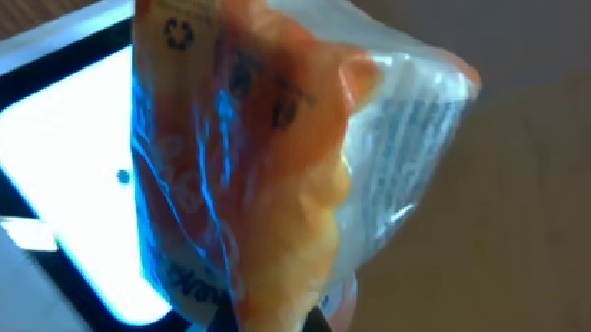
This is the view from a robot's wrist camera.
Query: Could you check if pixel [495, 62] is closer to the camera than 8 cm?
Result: no
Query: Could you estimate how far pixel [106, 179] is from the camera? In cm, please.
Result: Around 10.5 cm.
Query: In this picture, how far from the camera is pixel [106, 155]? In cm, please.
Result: Maybe 10.5 cm.
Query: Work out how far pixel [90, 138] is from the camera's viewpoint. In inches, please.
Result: That's 4.1 in.
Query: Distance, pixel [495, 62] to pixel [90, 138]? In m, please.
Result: Estimated: 0.153 m.
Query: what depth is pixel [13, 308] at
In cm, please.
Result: Looks like 9.8 cm.
